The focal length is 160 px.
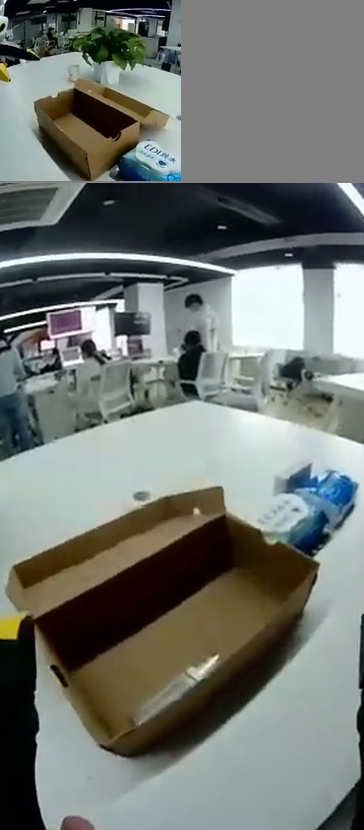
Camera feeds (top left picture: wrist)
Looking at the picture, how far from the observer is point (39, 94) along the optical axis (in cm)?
78.1

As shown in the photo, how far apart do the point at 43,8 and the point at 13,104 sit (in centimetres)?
699.5

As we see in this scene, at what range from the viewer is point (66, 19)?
676.9 centimetres

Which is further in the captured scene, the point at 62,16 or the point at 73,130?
the point at 62,16

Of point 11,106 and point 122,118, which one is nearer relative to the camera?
point 122,118

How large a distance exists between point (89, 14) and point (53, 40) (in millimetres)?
1909

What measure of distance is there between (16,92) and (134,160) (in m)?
0.755

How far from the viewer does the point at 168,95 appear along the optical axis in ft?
2.351

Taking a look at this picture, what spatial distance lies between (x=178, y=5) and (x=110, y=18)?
273.4cm

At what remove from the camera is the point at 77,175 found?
327 millimetres

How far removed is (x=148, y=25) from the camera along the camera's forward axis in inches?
224.03

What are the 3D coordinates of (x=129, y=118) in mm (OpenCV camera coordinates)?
(94, 69, 378)

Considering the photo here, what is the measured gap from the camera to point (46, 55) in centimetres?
555.2

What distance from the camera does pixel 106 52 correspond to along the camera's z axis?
0.720 m

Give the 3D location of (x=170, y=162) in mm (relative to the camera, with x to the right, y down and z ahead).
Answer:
(145, 132, 253)

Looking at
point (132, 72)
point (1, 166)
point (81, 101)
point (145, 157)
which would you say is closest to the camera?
point (145, 157)

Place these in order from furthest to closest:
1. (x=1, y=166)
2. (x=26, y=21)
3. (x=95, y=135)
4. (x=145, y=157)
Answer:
(x=26, y=21) → (x=95, y=135) → (x=1, y=166) → (x=145, y=157)

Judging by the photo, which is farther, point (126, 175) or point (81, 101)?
point (81, 101)

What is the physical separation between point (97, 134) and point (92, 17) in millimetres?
6952

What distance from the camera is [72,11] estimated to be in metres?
7.149

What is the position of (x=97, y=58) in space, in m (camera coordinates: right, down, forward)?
(0.026, -0.139, 0.709)

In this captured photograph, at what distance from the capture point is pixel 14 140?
457 millimetres

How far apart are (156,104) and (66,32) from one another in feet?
20.914
